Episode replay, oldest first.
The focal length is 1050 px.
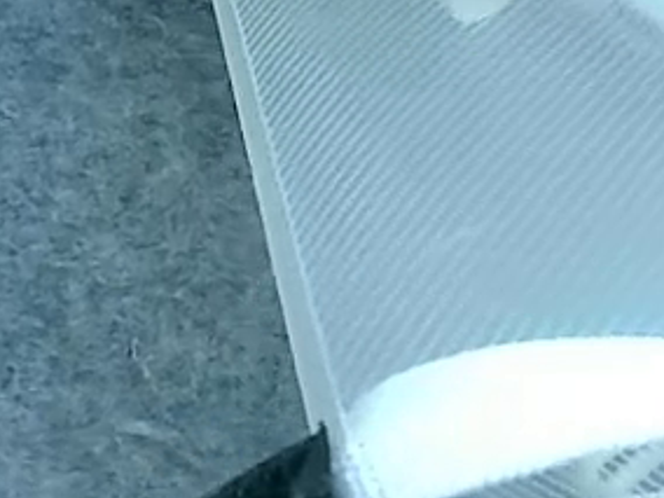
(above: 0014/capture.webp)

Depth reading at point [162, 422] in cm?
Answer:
25.7
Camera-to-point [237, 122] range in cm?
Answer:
26.5
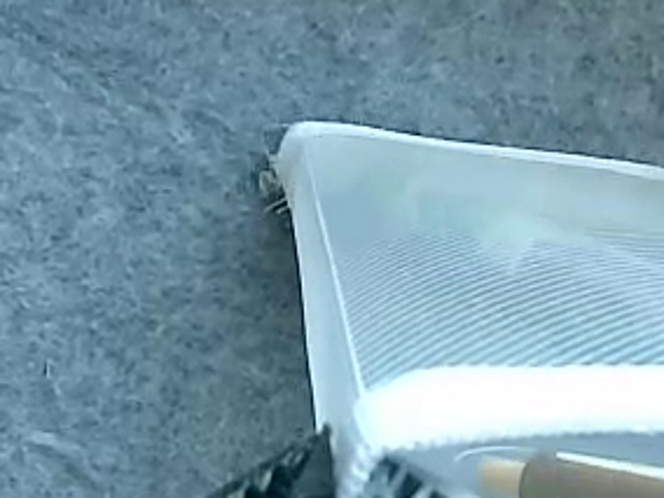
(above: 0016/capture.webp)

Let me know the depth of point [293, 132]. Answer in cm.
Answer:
29.6
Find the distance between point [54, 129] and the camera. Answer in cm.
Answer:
29.4
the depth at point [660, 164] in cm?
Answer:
31.3
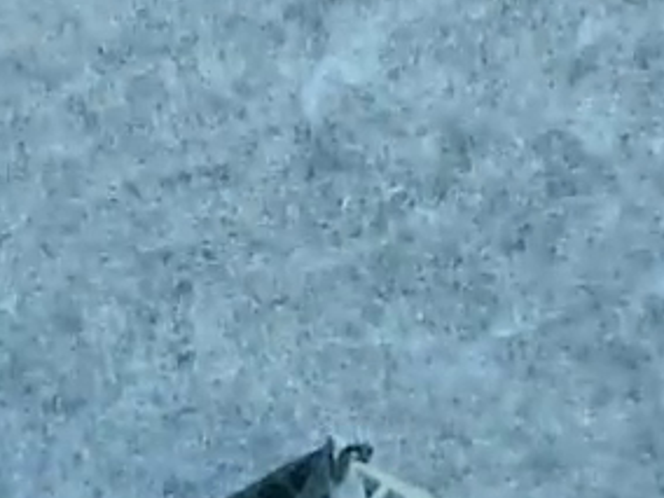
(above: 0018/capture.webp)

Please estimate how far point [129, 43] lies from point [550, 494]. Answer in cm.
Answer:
8.4
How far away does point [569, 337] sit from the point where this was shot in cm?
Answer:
13.3
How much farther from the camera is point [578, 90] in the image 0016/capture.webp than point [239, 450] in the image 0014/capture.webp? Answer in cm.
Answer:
5.8
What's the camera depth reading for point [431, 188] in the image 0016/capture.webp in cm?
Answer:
28.8
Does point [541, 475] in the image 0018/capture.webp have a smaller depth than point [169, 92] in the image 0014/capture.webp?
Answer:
Yep
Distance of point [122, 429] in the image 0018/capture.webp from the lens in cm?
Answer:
14.2
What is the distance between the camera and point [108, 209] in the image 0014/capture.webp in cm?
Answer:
26.2
